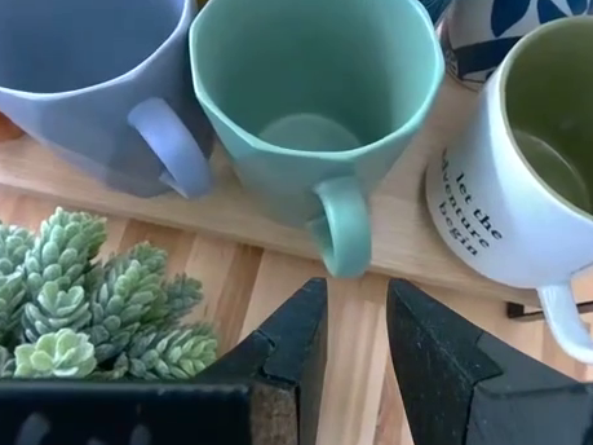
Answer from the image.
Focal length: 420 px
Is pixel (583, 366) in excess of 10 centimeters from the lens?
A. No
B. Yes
B. Yes

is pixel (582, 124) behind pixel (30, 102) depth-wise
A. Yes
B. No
A. Yes

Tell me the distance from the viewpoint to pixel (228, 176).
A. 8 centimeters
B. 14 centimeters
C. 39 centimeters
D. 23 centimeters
D. 23 centimeters

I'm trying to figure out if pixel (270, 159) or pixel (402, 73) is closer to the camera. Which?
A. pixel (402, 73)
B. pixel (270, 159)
B. pixel (270, 159)

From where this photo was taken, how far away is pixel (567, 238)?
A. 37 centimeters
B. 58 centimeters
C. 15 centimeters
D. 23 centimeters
C. 15 centimeters

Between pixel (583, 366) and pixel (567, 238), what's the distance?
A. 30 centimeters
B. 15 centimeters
B. 15 centimeters

